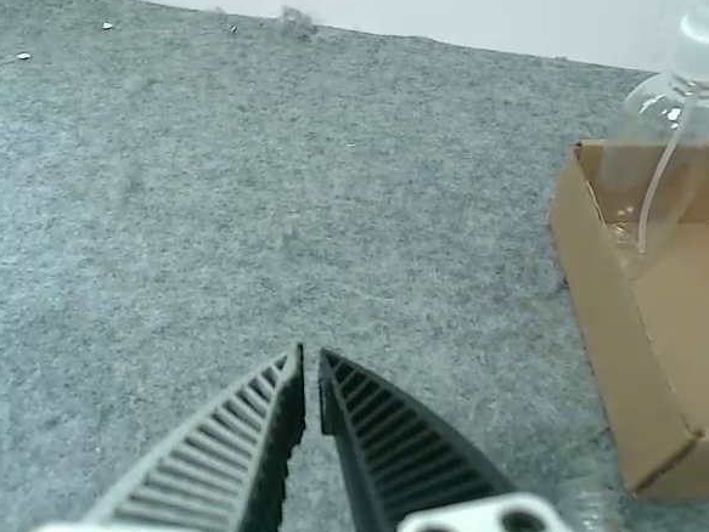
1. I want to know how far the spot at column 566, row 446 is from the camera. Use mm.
About 213 millimetres.
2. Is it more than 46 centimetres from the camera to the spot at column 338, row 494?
No.
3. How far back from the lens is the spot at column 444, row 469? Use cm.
About 9 centimetres.
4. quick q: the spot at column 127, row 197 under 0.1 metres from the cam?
No.
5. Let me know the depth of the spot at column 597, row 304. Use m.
About 0.23 metres.
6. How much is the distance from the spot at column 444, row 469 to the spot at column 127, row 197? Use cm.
About 25 centimetres.
